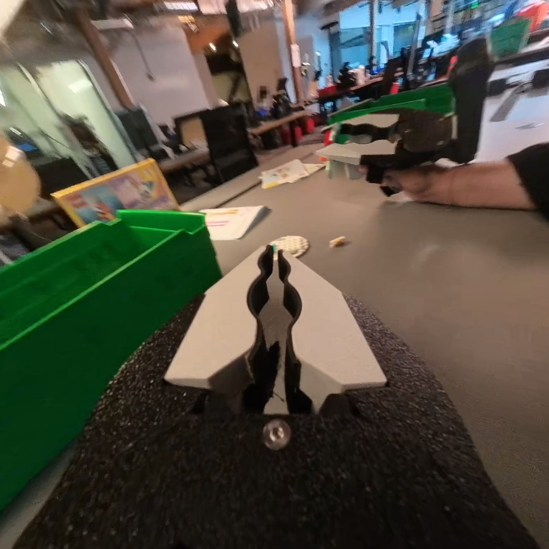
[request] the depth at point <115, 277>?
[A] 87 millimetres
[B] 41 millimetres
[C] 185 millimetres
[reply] C
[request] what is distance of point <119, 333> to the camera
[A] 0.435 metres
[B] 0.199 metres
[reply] B
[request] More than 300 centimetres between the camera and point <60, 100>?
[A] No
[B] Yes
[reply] B
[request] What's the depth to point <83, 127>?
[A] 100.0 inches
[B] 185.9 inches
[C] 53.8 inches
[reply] B
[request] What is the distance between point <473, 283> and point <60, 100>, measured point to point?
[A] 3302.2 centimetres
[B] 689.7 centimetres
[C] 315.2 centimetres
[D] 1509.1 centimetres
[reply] B
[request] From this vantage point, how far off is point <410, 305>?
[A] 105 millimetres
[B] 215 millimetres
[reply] B
